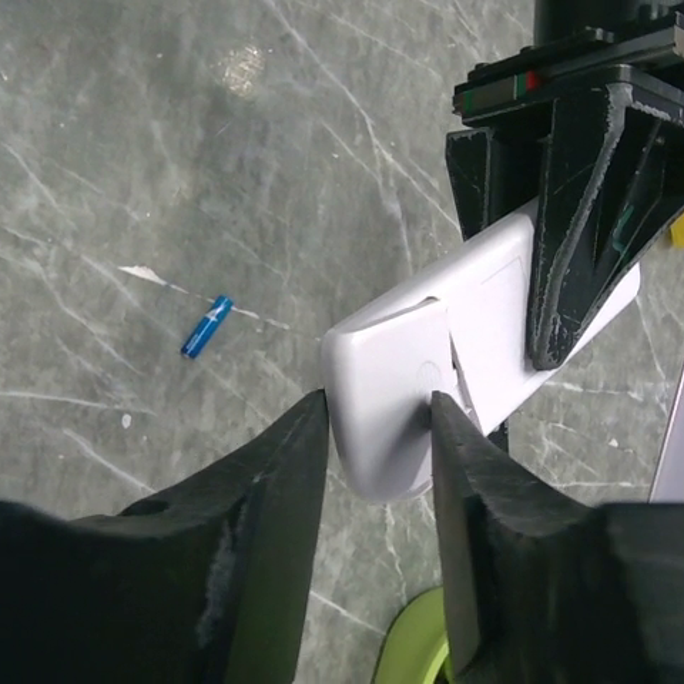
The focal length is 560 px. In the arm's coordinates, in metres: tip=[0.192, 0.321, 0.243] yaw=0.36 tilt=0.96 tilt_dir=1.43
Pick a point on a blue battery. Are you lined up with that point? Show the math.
Blue battery: at (223, 305)
Where the gripper would land, going straight down: (376, 408)
Gap right in the picture ≈ 0.027 m, after correcting for the viewing angle (in raw pixels, the point is left of the landing spot)
Gap up in the picture ≈ 0.024 m
Picture right, in the arm's axes = (cos(yaw), sin(yaw)) = (cos(0.36), sin(0.36)) = (0.936, 0.352)
Picture up, in the arm's axes = (-sin(yaw), cos(yaw)) = (-0.352, 0.936)
Move = gap right × picture right + gap up × picture up = 0.027 × (0.936, 0.352) + 0.024 × (-0.352, 0.936) = (0.017, 0.032) m
Target = tip + move = (0.192, 0.321) + (0.017, 0.032) = (0.209, 0.353) m
Length of the move = √(0.017² + 0.032²) = 0.036 m
Lined up (within 0.02 m)? 0.036 ≥ 0.02, so no
